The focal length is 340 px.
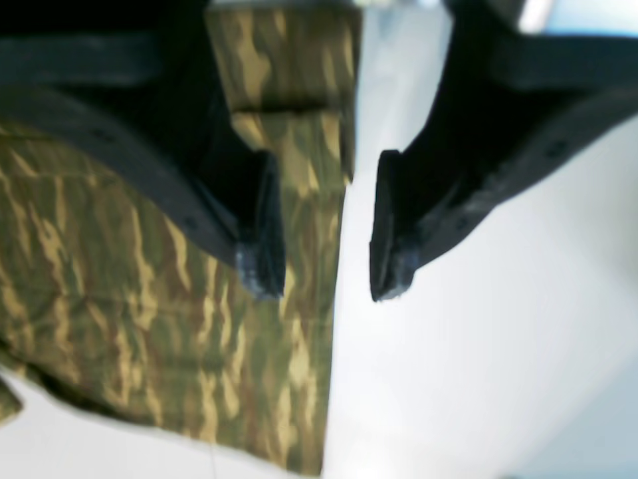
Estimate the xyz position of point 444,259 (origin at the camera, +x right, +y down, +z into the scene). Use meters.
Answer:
(0.089, 0.014, 0.241)

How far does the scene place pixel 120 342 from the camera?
1.133 ft

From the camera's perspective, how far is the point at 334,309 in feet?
0.91

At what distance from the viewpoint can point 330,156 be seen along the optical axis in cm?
22.7

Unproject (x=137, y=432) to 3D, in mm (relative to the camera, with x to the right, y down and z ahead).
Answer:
(-194, 206, 391)

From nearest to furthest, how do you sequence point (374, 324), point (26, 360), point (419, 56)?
1. point (419, 56)
2. point (374, 324)
3. point (26, 360)

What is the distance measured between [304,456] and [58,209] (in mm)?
312

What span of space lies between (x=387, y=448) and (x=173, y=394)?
0.21 metres

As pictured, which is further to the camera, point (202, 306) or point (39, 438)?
point (39, 438)

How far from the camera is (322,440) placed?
0.33m

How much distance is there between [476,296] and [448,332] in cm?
3.7

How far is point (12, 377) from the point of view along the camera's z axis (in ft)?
1.33

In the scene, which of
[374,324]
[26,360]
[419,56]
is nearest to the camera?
[419,56]

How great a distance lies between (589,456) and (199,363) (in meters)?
0.33

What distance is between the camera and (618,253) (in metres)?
0.21

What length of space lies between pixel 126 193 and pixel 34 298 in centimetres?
16.4

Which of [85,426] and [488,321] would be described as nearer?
[488,321]

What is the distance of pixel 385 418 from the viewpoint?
0.31 meters

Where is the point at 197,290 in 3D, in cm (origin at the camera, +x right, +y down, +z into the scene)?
(-10.7, 4.5, 30.3)

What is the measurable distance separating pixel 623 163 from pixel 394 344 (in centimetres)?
18.8

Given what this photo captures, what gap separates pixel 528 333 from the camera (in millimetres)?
247

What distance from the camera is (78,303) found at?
1.113 ft
